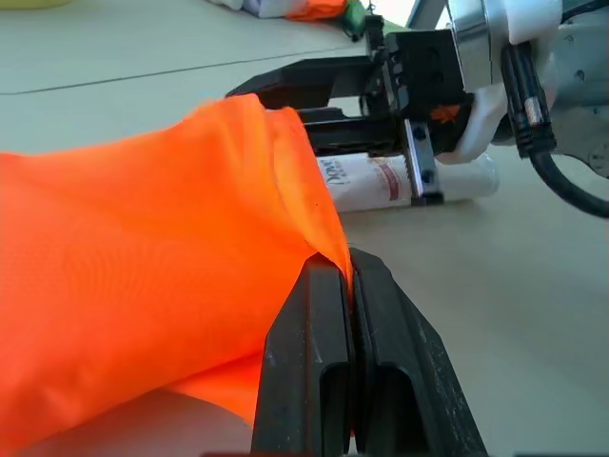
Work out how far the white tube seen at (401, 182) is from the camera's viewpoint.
about 24.2 cm
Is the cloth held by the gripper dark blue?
No, it is bright orange.
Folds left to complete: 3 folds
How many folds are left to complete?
There are 3 folds left to complete.
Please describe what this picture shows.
A black gripper in the foreground and a second robotic gripper hold a bright orange cloth above a pale surface, with a white cylindrical object lying behind them.
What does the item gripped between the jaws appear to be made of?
It appears to be made of thin, smooth fabric.
